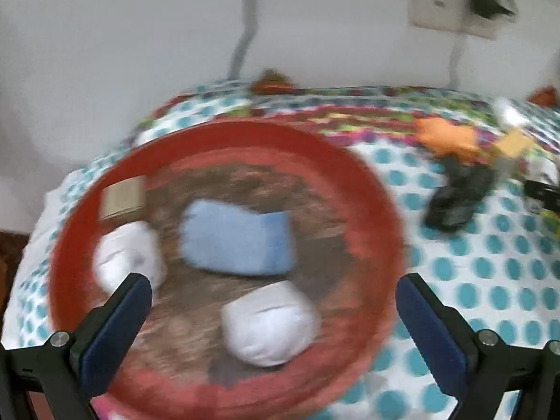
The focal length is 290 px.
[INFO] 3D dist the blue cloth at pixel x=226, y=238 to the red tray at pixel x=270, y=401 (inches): 5.1
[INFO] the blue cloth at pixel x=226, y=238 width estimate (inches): 2.2
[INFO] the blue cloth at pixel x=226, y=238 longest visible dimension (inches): 3.9
